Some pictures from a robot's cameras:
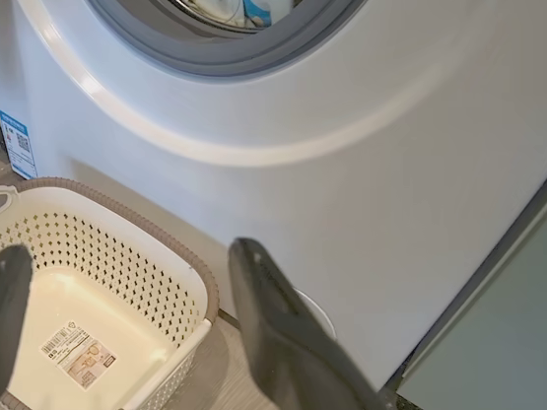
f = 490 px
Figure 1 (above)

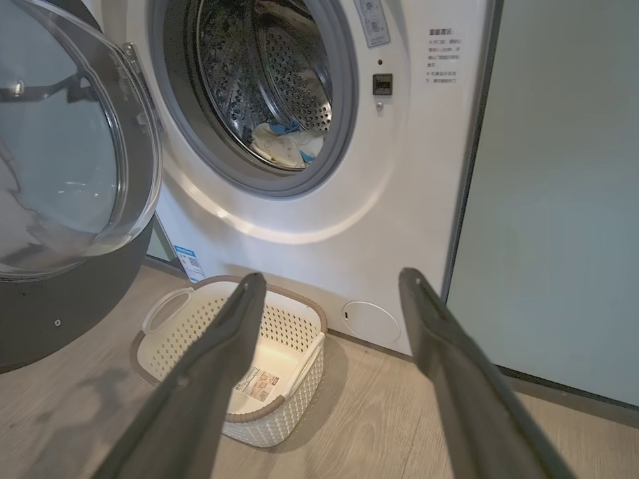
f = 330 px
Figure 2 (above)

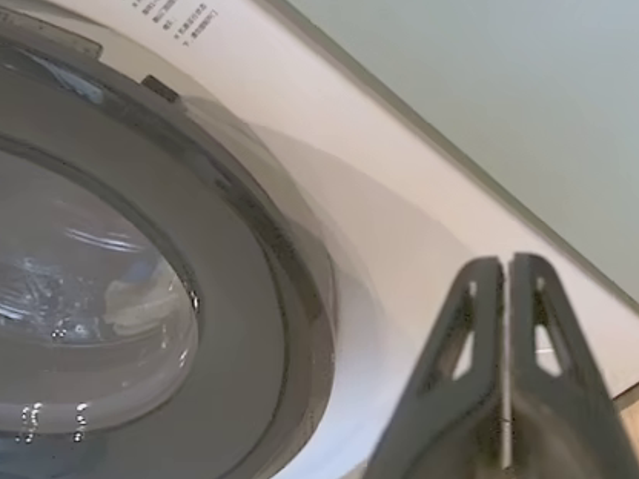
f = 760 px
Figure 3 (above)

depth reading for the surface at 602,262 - 521 millimeters.
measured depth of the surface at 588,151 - 462 millimeters.
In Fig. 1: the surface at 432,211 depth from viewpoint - 369 millimeters.
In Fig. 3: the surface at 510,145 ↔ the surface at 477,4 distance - 98 millimeters.
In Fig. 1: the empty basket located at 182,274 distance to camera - 494 millimeters.
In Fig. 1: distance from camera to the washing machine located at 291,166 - 404 millimeters.
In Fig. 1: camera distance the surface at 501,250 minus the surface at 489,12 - 77 millimeters.
